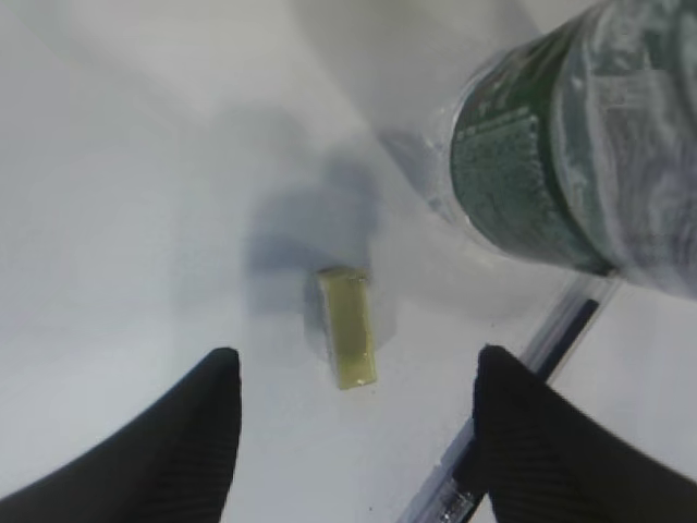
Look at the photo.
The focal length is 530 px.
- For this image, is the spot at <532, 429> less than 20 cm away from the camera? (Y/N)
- Y
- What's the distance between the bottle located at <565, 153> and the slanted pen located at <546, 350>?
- About 10.8 cm
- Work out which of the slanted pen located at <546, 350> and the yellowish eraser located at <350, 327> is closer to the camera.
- The yellowish eraser
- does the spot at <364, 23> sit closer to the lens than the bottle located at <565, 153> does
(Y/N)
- N
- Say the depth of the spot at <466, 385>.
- About 17.8 cm
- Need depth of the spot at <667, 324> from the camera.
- About 18.5 cm
